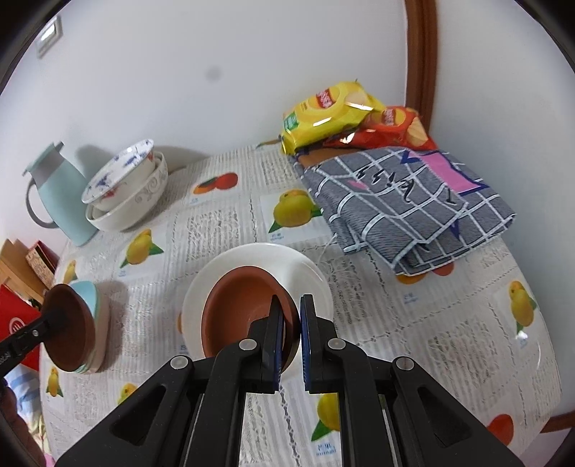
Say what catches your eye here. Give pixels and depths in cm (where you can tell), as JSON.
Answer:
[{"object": "terracotta bowl", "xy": [244, 313], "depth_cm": 13.5}, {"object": "white bowl", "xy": [258, 257], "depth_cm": 19.4}, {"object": "dark brown bowl", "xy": [72, 331]}, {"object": "folded grey checked cloth", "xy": [405, 201], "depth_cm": 24.1}, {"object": "blue plate", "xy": [86, 291]}]

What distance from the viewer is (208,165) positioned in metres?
0.407

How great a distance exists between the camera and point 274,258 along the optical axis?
0.191m

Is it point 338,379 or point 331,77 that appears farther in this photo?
point 331,77

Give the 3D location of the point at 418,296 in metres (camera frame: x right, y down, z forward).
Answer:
(0.132, 0.054, 0.200)

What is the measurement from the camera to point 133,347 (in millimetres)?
198

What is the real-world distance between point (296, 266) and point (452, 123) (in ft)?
1.638

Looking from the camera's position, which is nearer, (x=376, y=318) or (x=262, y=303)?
(x=262, y=303)

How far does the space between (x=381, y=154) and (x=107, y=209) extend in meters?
0.439

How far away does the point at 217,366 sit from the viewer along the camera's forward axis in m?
0.064

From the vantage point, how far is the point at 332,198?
0.234 metres

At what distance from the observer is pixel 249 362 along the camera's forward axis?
7.2 cm

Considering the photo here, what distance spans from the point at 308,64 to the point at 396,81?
0.749ft

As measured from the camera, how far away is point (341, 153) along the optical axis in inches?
13.93

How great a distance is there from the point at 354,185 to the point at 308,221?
0.075 metres

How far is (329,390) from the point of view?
0.216 feet

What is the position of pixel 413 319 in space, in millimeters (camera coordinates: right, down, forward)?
(120, 74, 187)

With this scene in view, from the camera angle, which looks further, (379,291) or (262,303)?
(379,291)
